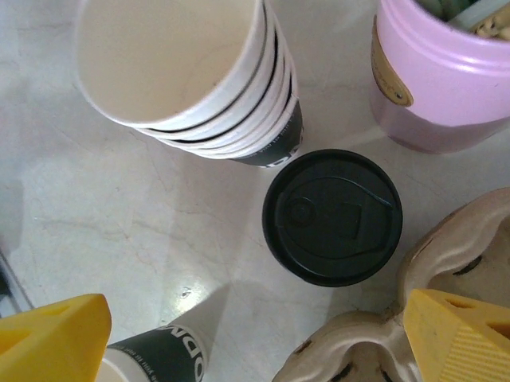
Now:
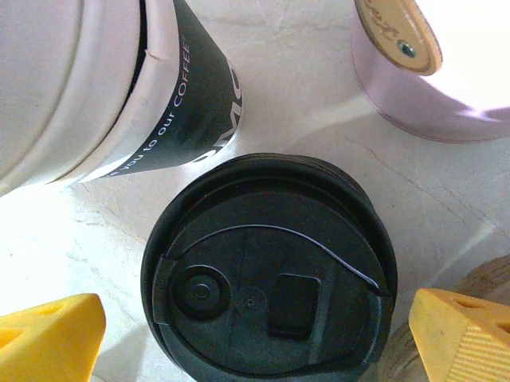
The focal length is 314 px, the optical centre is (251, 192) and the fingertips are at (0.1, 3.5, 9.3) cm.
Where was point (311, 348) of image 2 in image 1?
[358, 243]
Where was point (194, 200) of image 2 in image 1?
[292, 170]
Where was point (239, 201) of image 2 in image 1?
[320, 166]
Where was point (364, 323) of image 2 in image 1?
[385, 227]
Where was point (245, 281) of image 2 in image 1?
[323, 206]
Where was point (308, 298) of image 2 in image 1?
[355, 217]
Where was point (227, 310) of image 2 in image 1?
[314, 221]
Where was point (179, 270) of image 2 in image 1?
[290, 199]
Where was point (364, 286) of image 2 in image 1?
[385, 208]
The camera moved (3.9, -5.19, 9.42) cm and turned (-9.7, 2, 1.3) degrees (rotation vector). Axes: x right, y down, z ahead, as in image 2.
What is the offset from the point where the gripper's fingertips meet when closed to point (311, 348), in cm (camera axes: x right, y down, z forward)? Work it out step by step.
Same point in image 1: (358, 243)
Lens distortion: small
Without the rotation = (358, 243) rotated by (9.7, -2, -1.3) degrees = (345, 187)
Disparity in y = 187 - 348 = -161 px
Pixels from centre = 187 - 192 = -5 px
Depth = (focal length * move down - pixels from centre * move ahead) / disparity = (314 * (-5.19) - (-5) * 9.42) / (-161) = (-1629.66 - (-47.1)) / (-161) = -1582.56 / (-161) = 9.8 cm
Right of the camera = (x - centre x) * depth / focal length = (311 - 251) * 9.8 / 314 = 1.9 cm
Down from the camera = (y - centre y) * depth / focal length = (348 - 192) * 9.8 / 314 = 4.9 cm
Offset = (right, down, depth) - fingertips = (1.9, 4.9, 9.8) - (0.1, 3.5, 9.3) = (1.8, 1.4, 0.5) cm
Would the fingertips close on that exact spot? maybe
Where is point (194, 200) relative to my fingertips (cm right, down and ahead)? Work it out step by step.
Same point in image 1: (292, 170)
Lens distortion: small
Without the rotation = (292, 170) rotated by (9.7, -2, -1.3) degrees = (281, 115)
Disparity in x = 281 - 194 = 87 px
Pixels from centre = 281 - 251 = 30 px
Depth = (focal length * move right - pixels from centre * move ahead) / disparity = (314 * 3.9 - 30 * 9.42) / 87 = (1224.6 - 282.6) / 87 = 942 / 87 = 10.8 cm
Right of the camera = (x - centre x) * depth / focal length = (194 - 251) * 10.8 / 314 = -2.0 cm
Down from the camera = (y - centre y) * depth / focal length = (200 - 192) * 10.8 / 314 = 0.3 cm
Offset = (right, down, depth) - fingertips = (-2.0, 0.3, 10.8) - (0.1, 3.5, 9.3) = (-2.1, -3.2, 1.5) cm
Would the fingertips close on that exact spot? no
